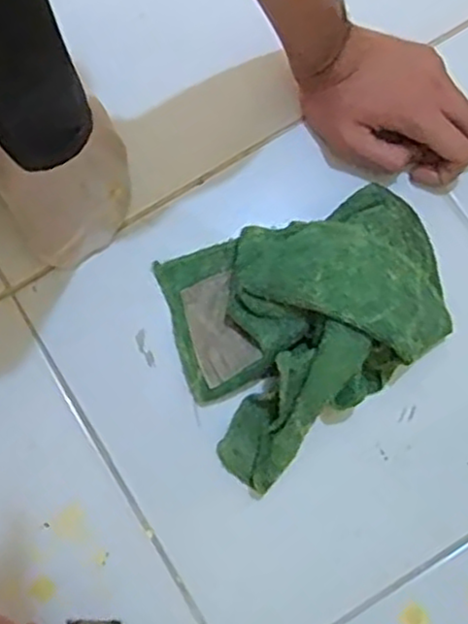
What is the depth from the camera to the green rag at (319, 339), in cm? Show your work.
Edges: (188, 385), (442, 288)
True size across the line of sight ≈ 17.6 cm
Size in pixels = √((442 - 188)² + (385 - 288)²) = 272 px
Focal length ≈ 720 px
Depth = focal length × true size / size in pixels = 720 × 17.6 / 272 = 46.6 cm
